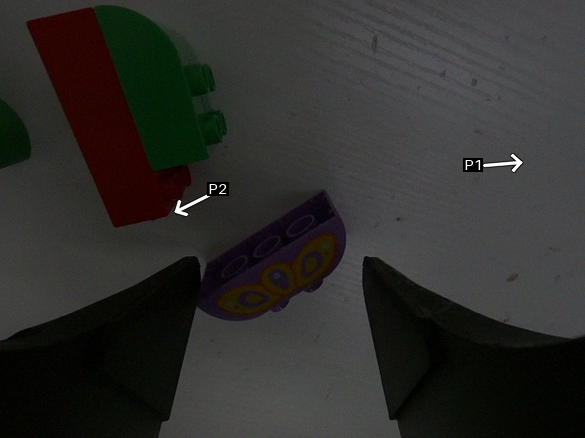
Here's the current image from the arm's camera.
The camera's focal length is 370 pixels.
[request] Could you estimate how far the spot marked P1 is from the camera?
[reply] Around 15.8 cm
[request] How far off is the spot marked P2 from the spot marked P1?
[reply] Around 15.0 cm
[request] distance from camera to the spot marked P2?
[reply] Around 15.5 cm
